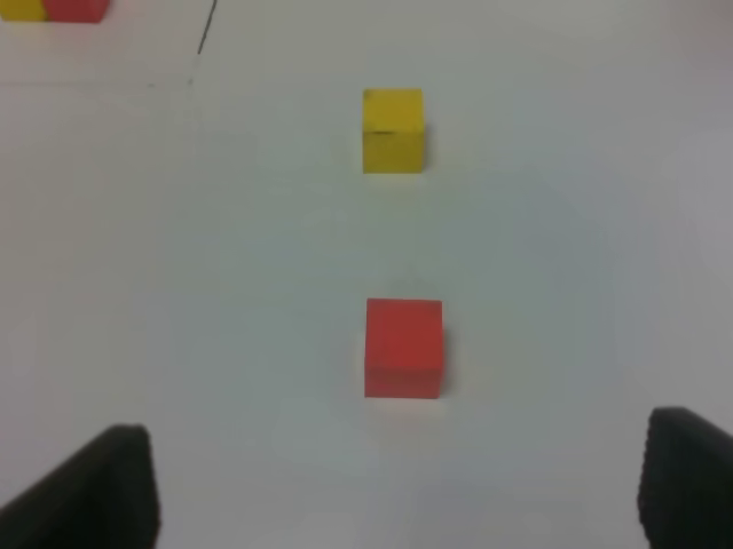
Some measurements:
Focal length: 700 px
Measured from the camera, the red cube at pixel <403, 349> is 36 centimeters away.
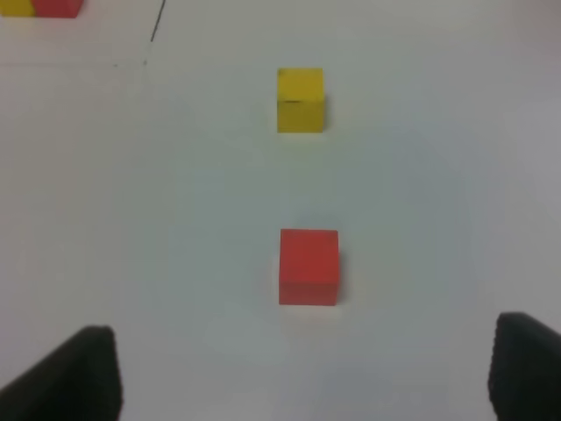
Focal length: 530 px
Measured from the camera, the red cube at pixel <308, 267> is 36 centimeters away.
